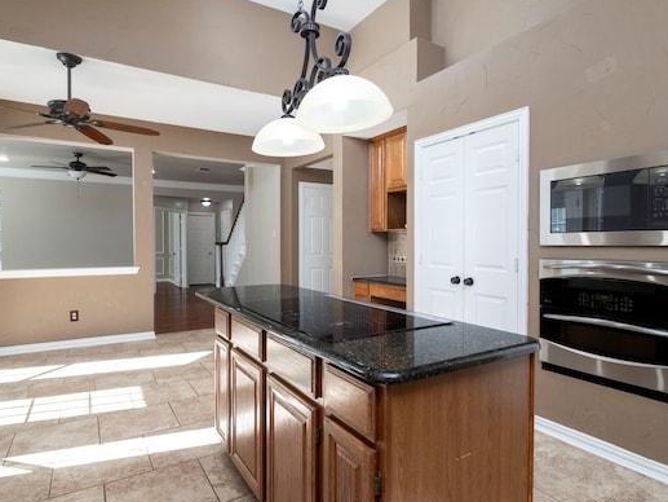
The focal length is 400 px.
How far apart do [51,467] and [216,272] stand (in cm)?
856

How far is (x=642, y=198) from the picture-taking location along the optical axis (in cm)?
207

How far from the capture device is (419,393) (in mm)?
1082

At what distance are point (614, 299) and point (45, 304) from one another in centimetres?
528

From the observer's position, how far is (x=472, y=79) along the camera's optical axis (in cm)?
294

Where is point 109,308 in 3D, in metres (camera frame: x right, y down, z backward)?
(-2.73, 0.69, -4.78)

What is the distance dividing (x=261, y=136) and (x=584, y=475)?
2.44 metres

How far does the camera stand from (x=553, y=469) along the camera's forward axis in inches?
85.9

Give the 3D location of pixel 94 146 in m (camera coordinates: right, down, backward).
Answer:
(-3.04, -1.32, -4.98)

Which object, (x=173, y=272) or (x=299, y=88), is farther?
(x=173, y=272)

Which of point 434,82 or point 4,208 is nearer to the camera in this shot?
point 434,82

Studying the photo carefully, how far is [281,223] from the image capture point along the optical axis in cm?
587

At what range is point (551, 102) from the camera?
8.10ft

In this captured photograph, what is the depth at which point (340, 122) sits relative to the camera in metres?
1.82

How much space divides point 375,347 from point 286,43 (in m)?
3.79

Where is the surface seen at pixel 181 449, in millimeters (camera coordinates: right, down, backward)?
(-903, 1170, -2353)

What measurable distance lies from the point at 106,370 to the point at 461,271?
336 centimetres

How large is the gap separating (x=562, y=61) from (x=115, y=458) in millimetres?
3477

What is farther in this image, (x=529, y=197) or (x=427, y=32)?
(x=427, y=32)

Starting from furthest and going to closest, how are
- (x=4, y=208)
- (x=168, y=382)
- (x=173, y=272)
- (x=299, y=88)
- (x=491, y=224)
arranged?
1. (x=173, y=272)
2. (x=4, y=208)
3. (x=168, y=382)
4. (x=491, y=224)
5. (x=299, y=88)

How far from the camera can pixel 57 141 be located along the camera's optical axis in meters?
4.45

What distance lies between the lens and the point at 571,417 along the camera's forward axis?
2443 millimetres

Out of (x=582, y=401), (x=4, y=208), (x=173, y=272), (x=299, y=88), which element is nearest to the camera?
(x=299, y=88)
